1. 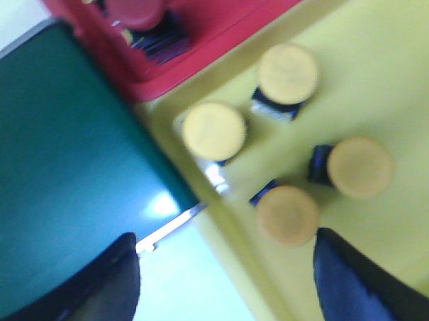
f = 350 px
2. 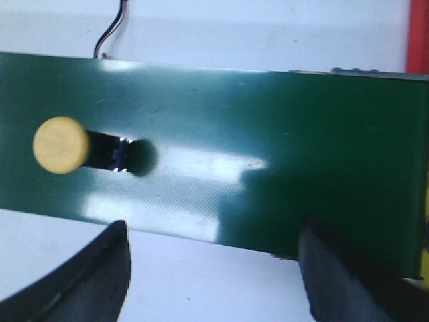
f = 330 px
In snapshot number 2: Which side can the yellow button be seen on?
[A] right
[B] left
[B] left
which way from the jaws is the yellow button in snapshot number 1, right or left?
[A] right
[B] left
[A] right
